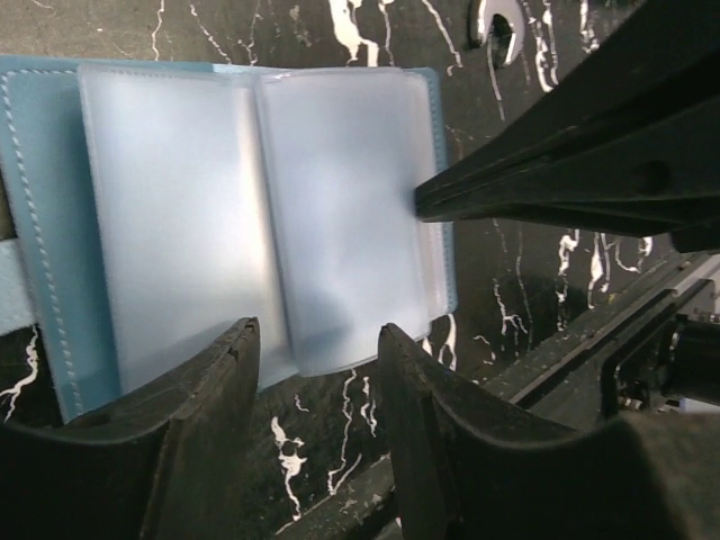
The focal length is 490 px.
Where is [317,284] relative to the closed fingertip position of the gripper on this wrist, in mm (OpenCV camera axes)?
(-1, -14, 12)

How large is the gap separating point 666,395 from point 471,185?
0.342 m

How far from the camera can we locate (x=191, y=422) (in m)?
0.077

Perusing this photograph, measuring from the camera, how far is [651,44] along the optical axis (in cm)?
10.8

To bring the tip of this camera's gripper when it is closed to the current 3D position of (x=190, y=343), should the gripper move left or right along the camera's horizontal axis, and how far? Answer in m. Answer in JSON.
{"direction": "left", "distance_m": 0.035}

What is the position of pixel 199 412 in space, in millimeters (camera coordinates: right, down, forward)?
(-27, 24, 81)

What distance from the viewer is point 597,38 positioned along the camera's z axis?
11.87 inches

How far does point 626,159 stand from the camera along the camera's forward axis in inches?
4.65

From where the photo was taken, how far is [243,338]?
127 millimetres

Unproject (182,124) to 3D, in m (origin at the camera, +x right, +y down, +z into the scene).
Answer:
(-0.049, -0.040, 0.131)

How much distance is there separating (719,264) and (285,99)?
1.654 feet

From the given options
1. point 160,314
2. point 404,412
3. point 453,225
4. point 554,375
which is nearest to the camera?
point 404,412

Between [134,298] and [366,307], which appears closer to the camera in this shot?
[134,298]

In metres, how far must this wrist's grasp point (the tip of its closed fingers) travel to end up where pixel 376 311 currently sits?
0.033

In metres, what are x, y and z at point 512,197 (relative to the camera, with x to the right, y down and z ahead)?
(0.044, -0.021, 0.144)

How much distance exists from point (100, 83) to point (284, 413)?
0.399 feet

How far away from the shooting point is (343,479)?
0.652 feet

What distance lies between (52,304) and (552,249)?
25.5 cm

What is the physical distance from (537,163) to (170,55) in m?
0.110

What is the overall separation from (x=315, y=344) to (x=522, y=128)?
91 mm

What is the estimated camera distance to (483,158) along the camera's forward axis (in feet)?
0.493

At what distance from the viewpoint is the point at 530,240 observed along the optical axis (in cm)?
27.2

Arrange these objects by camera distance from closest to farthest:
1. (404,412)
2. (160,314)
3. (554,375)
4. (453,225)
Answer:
(404,412) < (160,314) < (453,225) < (554,375)

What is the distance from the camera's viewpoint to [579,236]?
30.9 centimetres

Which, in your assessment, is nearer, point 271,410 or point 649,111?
point 649,111

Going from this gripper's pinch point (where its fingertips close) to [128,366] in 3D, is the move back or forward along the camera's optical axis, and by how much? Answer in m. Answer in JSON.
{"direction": "back", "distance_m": 0.022}

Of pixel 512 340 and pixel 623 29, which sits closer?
pixel 623 29
